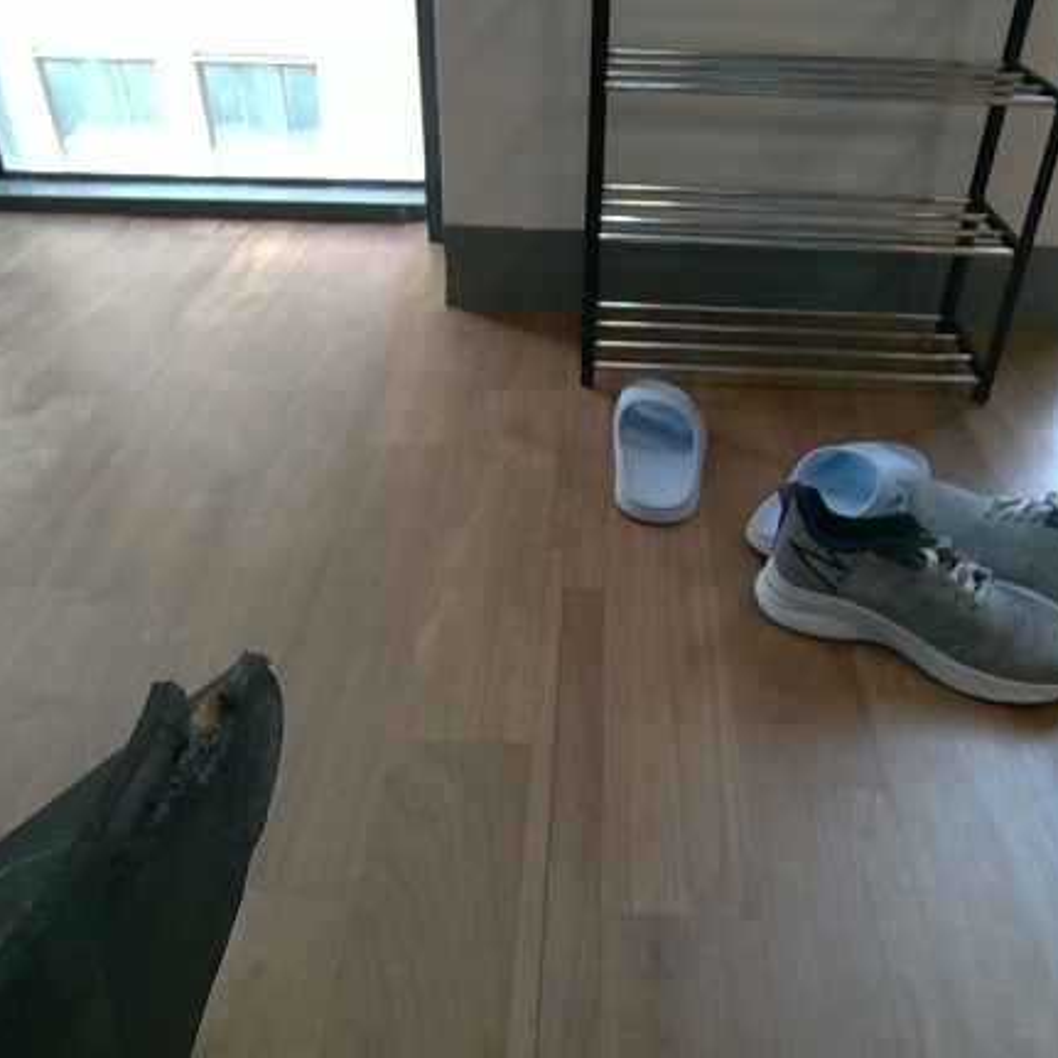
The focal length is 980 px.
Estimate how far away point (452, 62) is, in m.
1.20
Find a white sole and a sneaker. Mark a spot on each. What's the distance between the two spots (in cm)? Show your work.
White sole: at (808, 614), depth: about 80.3 cm
Sneaker: at (880, 580), depth: about 76.9 cm
Offset in the image plane: about 5.8 cm
Depth offset = 80.3 - 76.9 = 3.4 cm
Distance = sqrt(offset in the image plane^2 + depth offset^2) = sqrt(5.8^2 + 3.4^2) = 6.7 cm
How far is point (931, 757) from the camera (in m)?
0.73
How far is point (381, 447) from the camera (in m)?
1.08
